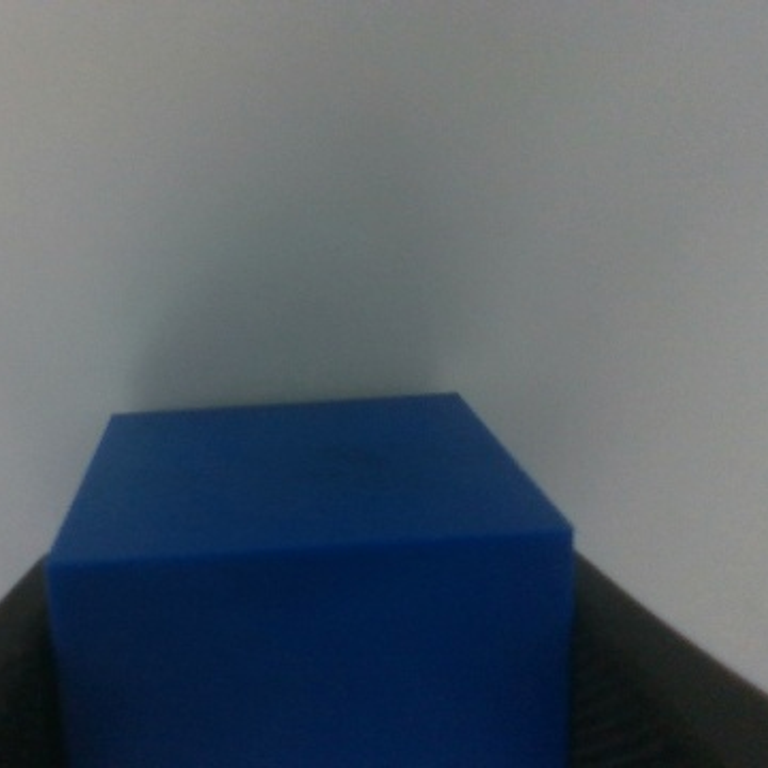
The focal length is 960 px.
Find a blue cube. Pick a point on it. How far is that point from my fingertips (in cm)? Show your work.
Where the fingertips would meet: at (312, 635), depth ≈ 11.9 cm
Blue cube: at (308, 564), depth ≈ 9.5 cm
Ahead = object depth − fingertip depth = 9.5 − 11.9 = -2.4 cm
Right of the fingertips ≈ -0.1 cm
Down from the fingertips ≈ -1.3 cm
Total distance = √(ahead² + right² + down²) = √((-2.4)² + (-0.1)² + (-1.3)²) = 2.7 cm
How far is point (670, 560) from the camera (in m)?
0.164
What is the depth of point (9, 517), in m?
0.145
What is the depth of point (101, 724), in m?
0.095
